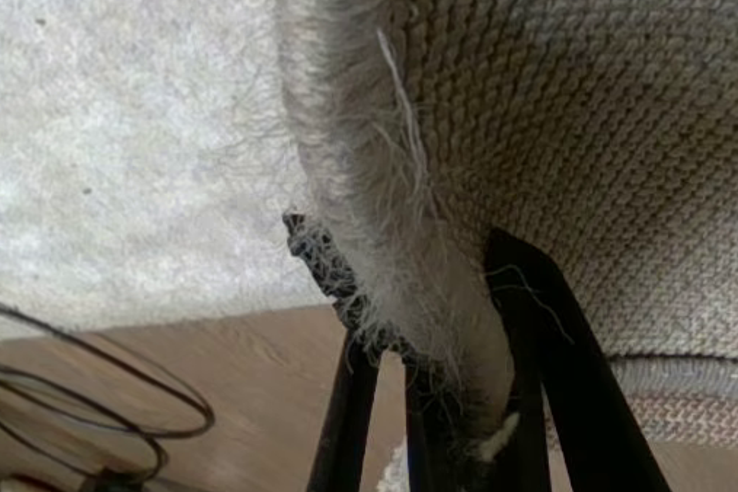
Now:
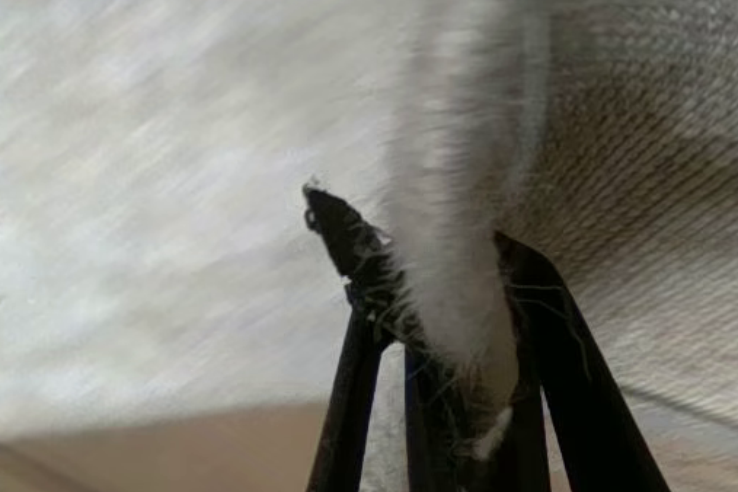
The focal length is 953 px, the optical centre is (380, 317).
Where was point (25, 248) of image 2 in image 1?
[118, 132]
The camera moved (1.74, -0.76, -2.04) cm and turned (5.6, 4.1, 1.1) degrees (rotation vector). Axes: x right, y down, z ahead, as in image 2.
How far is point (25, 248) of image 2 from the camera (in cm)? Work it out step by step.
In image 1: (118, 132)
Lens distortion: small
With the camera's turn undone = (118, 132) rotated by (-5.6, -4.1, -1.1) degrees = (45, 230)
Disparity in x = 45 - 25 = 20 px
Pixels from centre = 45 - 380 = -335 px
Depth = (focal length × move right - pixels from centre × move ahead) / disparity = (953 × 1.74 - (-335) × (-2.04)) / 20 = (1658.22 - 683.4) / 20 = 974.82 / 20 = 48.7 cm
